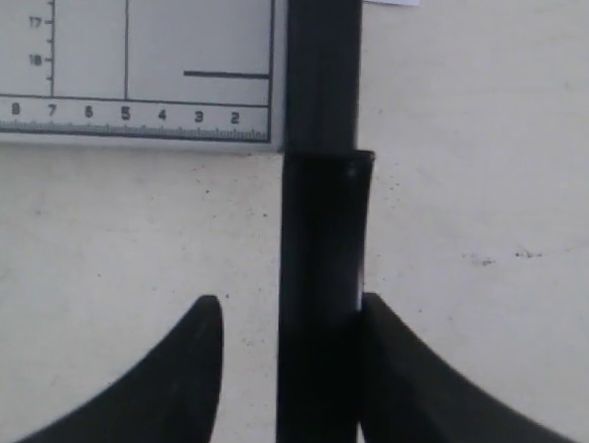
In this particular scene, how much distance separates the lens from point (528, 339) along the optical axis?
0.175m

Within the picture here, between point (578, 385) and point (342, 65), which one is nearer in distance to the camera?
point (342, 65)

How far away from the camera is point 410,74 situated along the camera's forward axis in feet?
0.546

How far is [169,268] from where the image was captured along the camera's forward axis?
17.6 centimetres

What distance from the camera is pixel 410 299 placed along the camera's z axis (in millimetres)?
175

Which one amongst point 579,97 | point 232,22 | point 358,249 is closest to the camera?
point 358,249

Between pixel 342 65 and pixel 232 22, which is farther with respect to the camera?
pixel 232 22

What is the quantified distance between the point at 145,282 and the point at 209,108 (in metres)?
0.075

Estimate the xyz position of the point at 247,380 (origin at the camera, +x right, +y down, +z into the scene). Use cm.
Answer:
(-1.7, 5.7, 17.9)

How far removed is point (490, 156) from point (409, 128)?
29 millimetres

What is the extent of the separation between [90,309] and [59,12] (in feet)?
0.330

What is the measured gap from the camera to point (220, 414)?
7.12 inches

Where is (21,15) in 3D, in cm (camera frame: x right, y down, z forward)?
(-7.4, -5.6, 13.0)

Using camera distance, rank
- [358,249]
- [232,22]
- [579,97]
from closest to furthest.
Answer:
[358,249]
[232,22]
[579,97]

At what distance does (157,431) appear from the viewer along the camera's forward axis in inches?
2.59

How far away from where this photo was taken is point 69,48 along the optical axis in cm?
13.1

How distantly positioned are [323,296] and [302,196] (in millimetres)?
21

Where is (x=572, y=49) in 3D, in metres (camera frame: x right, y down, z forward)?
(0.093, -0.058, 0.164)

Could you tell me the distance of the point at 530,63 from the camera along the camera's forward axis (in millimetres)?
165

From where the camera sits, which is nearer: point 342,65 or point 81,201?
point 342,65

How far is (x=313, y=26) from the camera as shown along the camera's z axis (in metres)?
0.103

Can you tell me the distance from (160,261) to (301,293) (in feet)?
0.288
